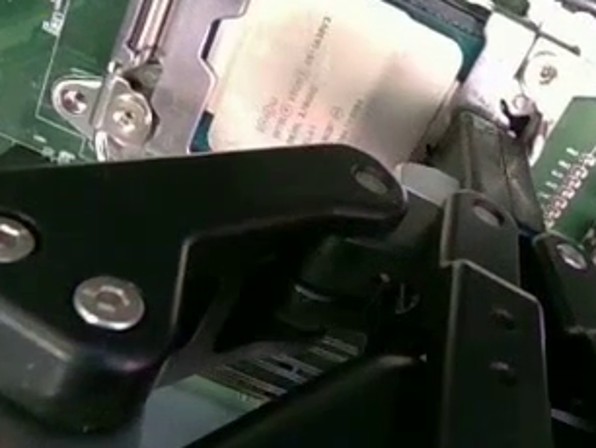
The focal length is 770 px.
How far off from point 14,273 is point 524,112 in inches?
4.14

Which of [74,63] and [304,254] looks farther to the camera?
[74,63]

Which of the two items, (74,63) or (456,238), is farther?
(74,63)

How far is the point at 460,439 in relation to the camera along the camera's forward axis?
0.235 ft

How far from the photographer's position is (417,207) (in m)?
0.12

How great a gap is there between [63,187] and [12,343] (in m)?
0.02

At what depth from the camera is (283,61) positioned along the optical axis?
149 millimetres

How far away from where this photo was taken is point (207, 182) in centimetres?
10.0

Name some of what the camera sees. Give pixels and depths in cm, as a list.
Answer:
- cpu (320, 67): 14.7 cm

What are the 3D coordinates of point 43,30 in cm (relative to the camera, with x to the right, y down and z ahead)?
(-5.0, -3.9, 16.4)

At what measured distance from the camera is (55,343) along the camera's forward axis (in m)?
0.07

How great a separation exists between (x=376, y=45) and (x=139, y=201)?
0.07 meters

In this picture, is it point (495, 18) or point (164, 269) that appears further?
point (495, 18)

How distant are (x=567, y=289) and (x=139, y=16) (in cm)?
9.5

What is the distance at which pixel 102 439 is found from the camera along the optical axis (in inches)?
3.07

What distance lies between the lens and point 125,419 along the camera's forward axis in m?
0.08

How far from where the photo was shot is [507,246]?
0.371ft

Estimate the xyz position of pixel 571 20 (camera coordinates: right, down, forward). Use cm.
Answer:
(5.2, -3.9, 14.0)
